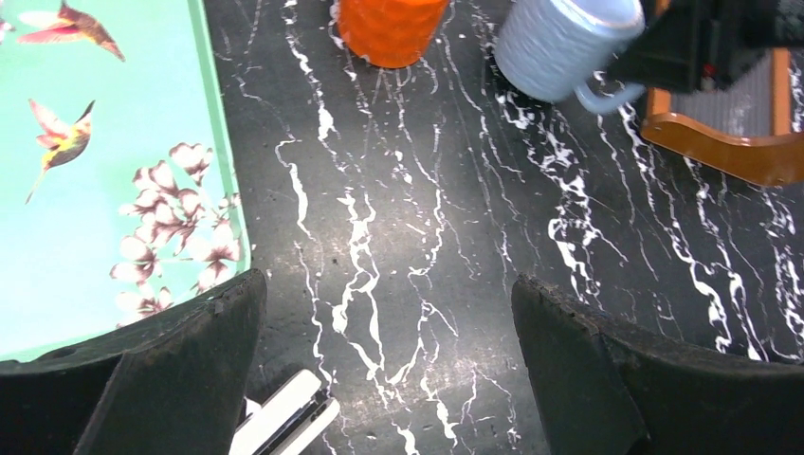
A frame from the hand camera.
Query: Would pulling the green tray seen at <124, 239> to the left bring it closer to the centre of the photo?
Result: no
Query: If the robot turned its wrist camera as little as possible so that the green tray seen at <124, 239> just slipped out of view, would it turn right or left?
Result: right
